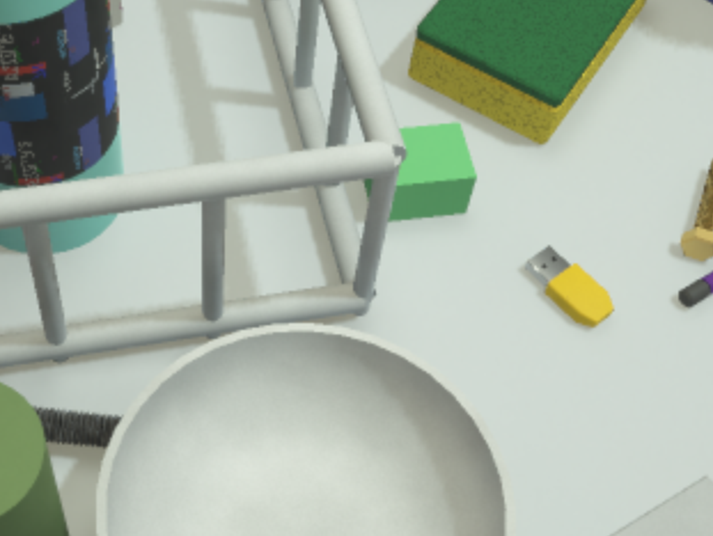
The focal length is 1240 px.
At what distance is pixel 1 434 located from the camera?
326 millimetres

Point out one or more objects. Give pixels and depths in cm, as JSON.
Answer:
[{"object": "block", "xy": [432, 172], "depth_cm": 46.0}, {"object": "sponge", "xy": [533, 17], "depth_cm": 50.1}]

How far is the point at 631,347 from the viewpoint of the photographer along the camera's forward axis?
45.3 centimetres

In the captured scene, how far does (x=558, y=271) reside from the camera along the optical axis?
0.461 m

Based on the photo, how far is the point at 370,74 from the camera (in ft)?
1.283

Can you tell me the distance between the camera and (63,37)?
1.209 feet

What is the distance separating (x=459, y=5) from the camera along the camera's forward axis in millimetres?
501

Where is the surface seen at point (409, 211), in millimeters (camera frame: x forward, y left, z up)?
(470, -20, 21)

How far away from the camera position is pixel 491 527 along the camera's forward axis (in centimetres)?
37.5

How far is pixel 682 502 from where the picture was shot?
34.3 cm
